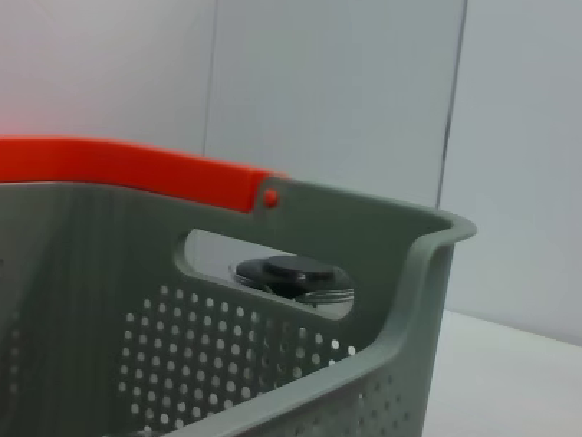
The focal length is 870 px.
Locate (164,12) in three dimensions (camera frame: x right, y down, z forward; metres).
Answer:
(-0.077, -0.127, 0.539)

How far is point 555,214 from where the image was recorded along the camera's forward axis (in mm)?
857

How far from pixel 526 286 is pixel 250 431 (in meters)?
0.682

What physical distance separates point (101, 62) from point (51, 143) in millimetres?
63

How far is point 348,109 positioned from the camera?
739mm

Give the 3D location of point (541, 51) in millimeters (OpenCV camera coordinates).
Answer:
(243, -163, 843)

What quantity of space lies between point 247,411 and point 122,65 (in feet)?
1.076

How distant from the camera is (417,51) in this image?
81.9 centimetres

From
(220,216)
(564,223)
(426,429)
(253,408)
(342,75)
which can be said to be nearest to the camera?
(253,408)

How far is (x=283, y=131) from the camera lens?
0.668 m

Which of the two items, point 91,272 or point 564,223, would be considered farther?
point 564,223

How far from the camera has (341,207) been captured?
0.417 m

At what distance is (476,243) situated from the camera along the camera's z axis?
89.8cm

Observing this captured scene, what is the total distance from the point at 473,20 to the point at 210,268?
412 millimetres

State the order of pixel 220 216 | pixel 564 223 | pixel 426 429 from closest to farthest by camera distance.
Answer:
pixel 220 216, pixel 426 429, pixel 564 223

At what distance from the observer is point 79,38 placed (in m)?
0.490

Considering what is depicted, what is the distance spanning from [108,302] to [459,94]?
20.14 inches

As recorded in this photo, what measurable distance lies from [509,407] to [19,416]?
0.366 meters

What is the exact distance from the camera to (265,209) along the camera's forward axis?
0.443 m

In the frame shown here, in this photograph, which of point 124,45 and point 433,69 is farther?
point 433,69

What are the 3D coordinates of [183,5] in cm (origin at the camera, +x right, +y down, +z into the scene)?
(-6.7, -13.4, 55.1)

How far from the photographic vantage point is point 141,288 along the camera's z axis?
1.588ft
